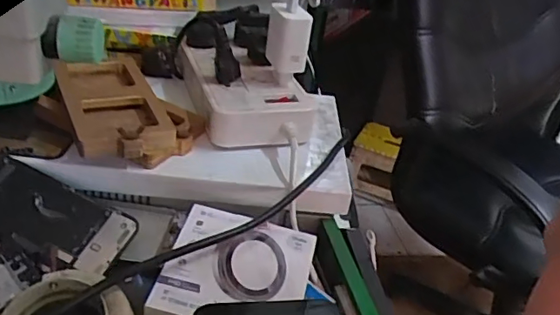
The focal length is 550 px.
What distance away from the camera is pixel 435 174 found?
1.004 m

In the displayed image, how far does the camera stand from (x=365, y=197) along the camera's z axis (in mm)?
2062

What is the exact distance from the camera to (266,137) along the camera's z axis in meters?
0.515

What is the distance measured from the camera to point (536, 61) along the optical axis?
1241 millimetres

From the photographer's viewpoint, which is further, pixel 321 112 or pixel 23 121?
pixel 321 112

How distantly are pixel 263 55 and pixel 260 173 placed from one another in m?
0.161

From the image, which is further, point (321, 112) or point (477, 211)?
point (477, 211)

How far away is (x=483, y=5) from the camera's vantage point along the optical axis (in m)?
1.066

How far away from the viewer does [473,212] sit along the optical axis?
1.044 metres

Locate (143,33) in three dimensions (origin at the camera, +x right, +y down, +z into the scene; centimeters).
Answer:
(-17.3, -15.6, 68.7)

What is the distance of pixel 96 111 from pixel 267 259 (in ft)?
0.693

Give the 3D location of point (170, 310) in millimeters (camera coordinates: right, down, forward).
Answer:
(-75, 104, 373)

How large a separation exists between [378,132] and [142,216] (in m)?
1.666

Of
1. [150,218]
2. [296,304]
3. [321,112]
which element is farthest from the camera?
[321,112]

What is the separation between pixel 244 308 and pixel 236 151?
0.820ft

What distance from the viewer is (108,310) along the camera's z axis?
35.9 centimetres

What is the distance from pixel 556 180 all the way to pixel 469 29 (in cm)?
42.1

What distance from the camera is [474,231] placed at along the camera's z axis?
105.5 cm

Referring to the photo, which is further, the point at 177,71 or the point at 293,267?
the point at 177,71

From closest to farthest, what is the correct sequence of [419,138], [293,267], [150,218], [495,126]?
1. [293,267]
2. [150,218]
3. [419,138]
4. [495,126]

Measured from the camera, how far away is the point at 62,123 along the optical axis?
1.662 ft

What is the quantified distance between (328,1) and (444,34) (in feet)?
0.993

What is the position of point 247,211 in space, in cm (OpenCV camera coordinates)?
(-2.9, 4.9, 48.8)
